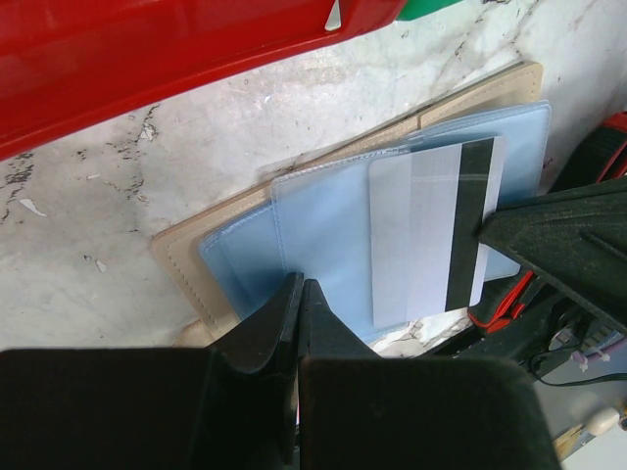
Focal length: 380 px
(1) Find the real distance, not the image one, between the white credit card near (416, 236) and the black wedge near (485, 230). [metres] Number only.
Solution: 0.028
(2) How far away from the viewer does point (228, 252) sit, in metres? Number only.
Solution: 0.131
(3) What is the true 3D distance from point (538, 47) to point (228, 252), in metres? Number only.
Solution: 0.144
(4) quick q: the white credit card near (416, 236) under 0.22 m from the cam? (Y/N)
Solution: Y
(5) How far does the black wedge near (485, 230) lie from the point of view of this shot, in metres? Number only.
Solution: 0.157
